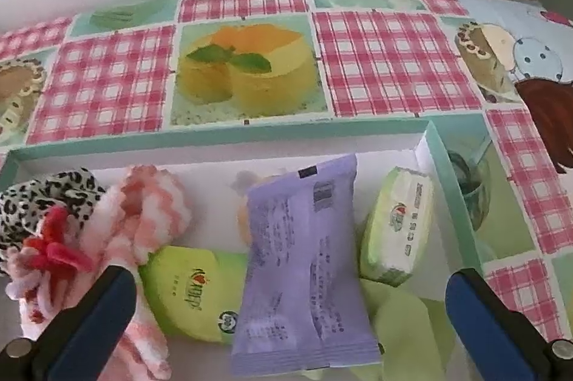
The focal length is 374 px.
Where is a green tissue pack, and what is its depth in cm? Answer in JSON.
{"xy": [399, 223], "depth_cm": 14.7}
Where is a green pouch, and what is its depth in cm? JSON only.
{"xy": [189, 293], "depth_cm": 16.7}
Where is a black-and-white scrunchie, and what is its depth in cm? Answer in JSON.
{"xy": [38, 202], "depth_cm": 16.5}
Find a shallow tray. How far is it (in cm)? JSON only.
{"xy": [454, 212], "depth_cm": 19.7}
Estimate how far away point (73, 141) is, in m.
0.213
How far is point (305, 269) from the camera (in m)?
0.147
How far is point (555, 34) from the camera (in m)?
0.322
